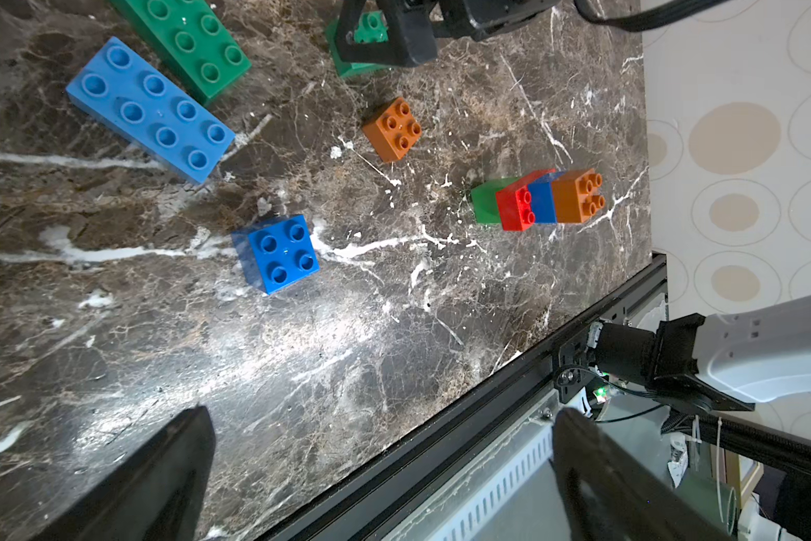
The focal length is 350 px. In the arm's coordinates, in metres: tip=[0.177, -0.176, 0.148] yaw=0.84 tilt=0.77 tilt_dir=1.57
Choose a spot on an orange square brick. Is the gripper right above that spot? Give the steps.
Orange square brick: pixel (391, 131)
Spot straight below the gripper: (239, 321)
Gap right in the image ≈ 0.099 m
Gap up in the image ≈ 0.118 m
Image right, in the arm's axes = (cos(yaw), sin(yaw)) = (cos(0.84), sin(0.84)) = (0.667, 0.745)
Image up, in the arm's axes = (-sin(yaw), cos(yaw)) = (-0.745, 0.667)
Move = gap right * image right + gap up * image up = 0.099 * (0.667, 0.745) + 0.118 * (-0.745, 0.667) = (-0.022, 0.152) m
New position = tip + move = (0.177, -0.176) + (-0.022, 0.152) = (0.155, -0.024) m
Length of the move = sqrt((-0.022)^2 + 0.152^2) = 0.154 m
Lined up (within 0.02 m)? 0.154 >= 0.02, so no
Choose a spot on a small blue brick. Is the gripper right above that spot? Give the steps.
Small blue brick: pixel (118, 90)
Spot straight below the gripper: (239, 321)
Gap right in the image ≈ -0.059 m
Gap up in the image ≈ 0.111 m
Image right, in the arm's axes = (cos(yaw), sin(yaw)) = (cos(0.84), sin(0.84)) = (0.667, 0.745)
Image up, in the arm's axes = (-sin(yaw), cos(yaw)) = (-0.745, 0.667)
Move = gap right * image right + gap up * image up = -0.059 * (0.667, 0.745) + 0.111 * (-0.745, 0.667) = (-0.122, 0.030) m
New position = tip + move = (0.177, -0.176) + (-0.122, 0.030) = (0.055, -0.146) m
Length of the move = sqrt((-0.122)^2 + 0.030^2) = 0.126 m
Lined up (within 0.02 m)? 0.126 >= 0.02, so no
